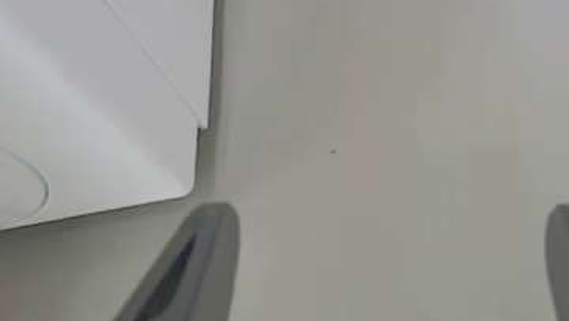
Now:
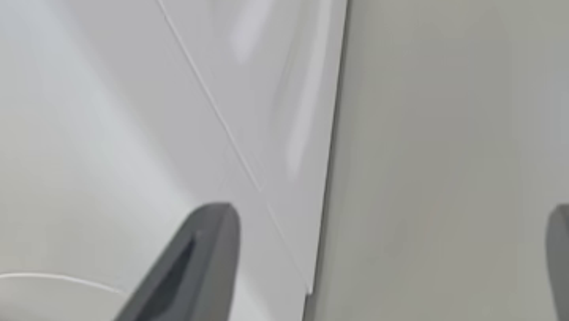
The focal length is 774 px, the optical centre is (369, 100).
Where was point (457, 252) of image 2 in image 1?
[361, 59]
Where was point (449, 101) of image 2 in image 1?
out of view
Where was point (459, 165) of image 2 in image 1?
out of view
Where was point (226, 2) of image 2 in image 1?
out of view
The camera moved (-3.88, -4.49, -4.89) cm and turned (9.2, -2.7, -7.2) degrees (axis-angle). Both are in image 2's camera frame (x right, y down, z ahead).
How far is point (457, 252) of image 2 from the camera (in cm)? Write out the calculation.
In image 1: (361, 59)
Lens distortion: small
With the camera's turn undone = (361, 59) rotated by (-9.2, 2.7, 7.2) degrees = (395, 185)
Parallax in y = 185 - 252 = -67 px
Pixels from centre = 185 - 100 = 85 px
Depth = (focal length * move down - pixels from centre * move ahead) / parallax = (774 * (-4.49) - 85 * (-4.89)) / (-67) = (-3475.26 - (-415.65)) / (-67) = -3059.61 / (-67) = 45.7 cm
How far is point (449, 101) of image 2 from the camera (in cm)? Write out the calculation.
In image 1: out of view, so can't triangulate
Estimated depth ~ 55.3 cm
